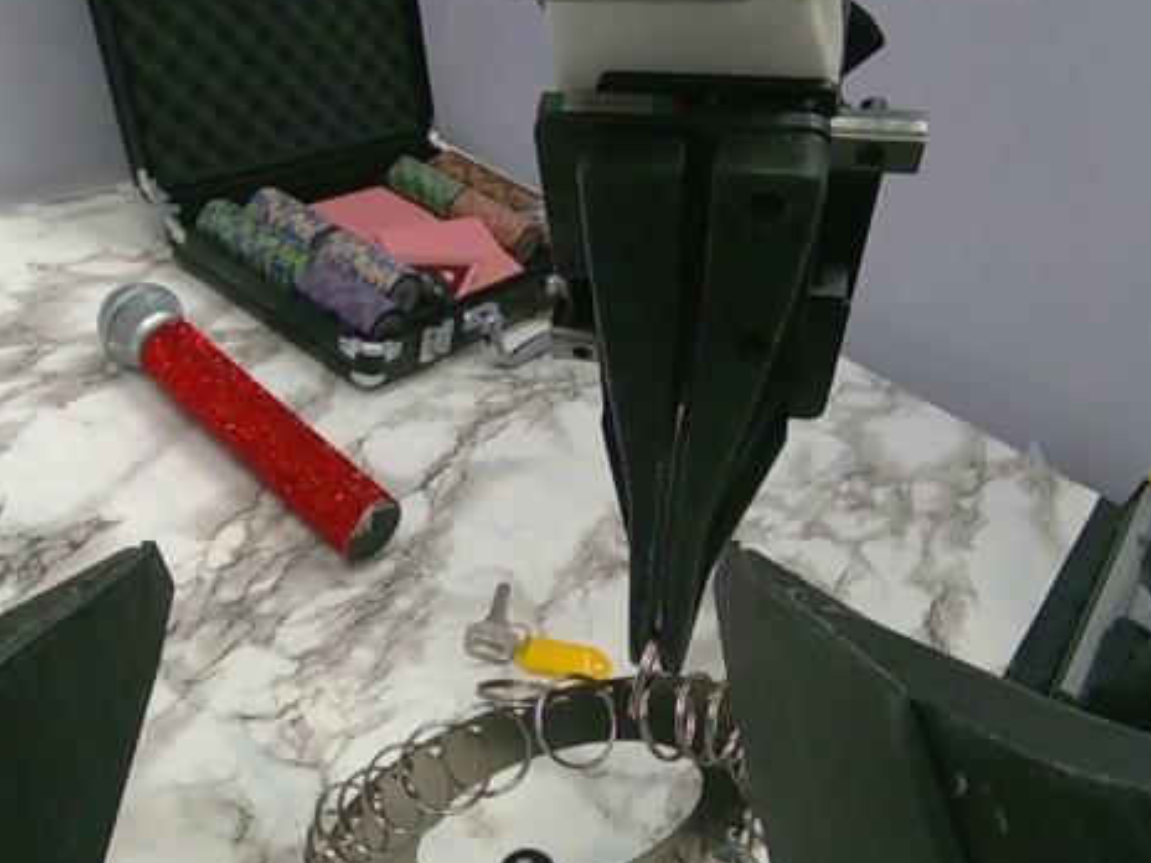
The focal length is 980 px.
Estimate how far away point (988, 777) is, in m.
0.072
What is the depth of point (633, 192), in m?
0.199
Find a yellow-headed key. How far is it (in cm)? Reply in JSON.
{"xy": [542, 658], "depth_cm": 47.1}
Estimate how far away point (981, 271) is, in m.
0.744
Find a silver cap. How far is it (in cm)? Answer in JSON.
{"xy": [135, 311], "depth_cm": 55.9}
